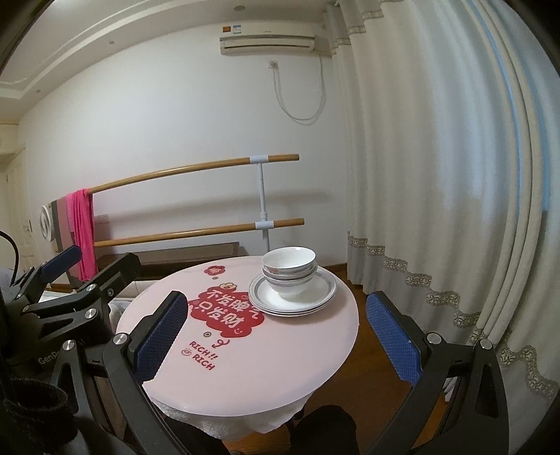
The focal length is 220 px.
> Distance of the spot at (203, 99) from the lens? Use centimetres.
151.4 centimetres.
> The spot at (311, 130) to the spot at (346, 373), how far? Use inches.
70.9 inches.
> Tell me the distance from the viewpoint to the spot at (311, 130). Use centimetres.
172.0 centimetres.
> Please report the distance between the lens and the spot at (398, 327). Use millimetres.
80 millimetres.
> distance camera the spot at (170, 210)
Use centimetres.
171.3 centimetres.
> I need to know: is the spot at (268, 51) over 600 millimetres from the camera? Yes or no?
Yes.
